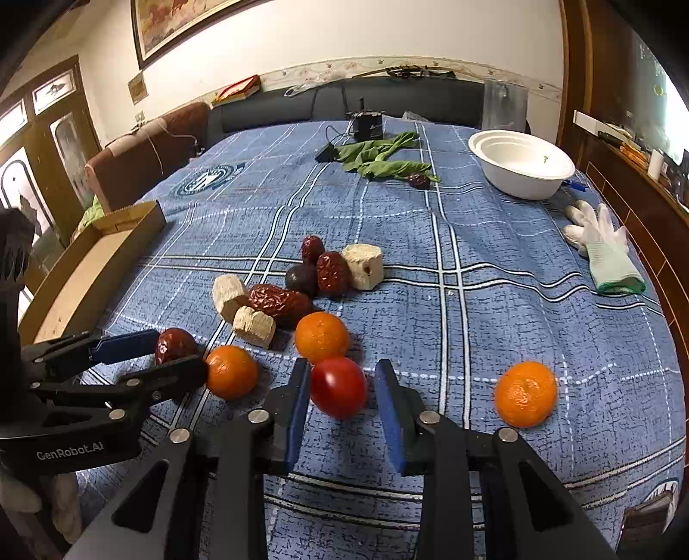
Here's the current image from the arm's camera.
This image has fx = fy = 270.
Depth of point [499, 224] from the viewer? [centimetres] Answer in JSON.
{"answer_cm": 21.4}
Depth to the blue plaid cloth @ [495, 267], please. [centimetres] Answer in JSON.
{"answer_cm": 17.4}
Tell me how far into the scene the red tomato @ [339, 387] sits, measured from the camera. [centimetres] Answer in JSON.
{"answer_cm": 11.6}
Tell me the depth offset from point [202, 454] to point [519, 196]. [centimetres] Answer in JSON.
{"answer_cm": 18.6}
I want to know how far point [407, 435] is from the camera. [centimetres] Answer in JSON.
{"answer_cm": 7.1}
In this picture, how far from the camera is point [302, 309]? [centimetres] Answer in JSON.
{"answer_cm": 16.2}
